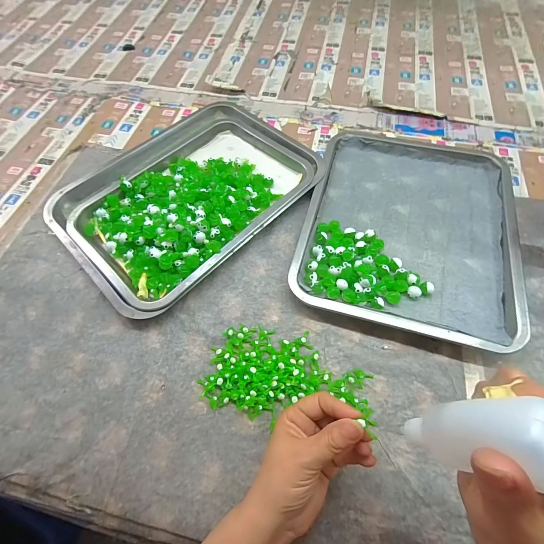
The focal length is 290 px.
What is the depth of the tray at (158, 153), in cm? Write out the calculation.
Edges: (107, 299), (297, 140)
True span: about 36.4 cm
Apparent span = sqrt((297 - 107)^2 + (299 - 140)^2) = 248 px
Depth = focal length * true span / apparent span = 290 * 36.4 / 248 = 42.6 cm
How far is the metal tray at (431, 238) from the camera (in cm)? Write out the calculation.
Edges: (291, 260), (530, 320)
True span: about 33.5 cm
Apparent span = sqrt((530 - 291)^2 + (320 - 260)^2) = 246 px
Depth = focal length * true span / apparent span = 290 * 33.5 / 246 = 39.5 cm
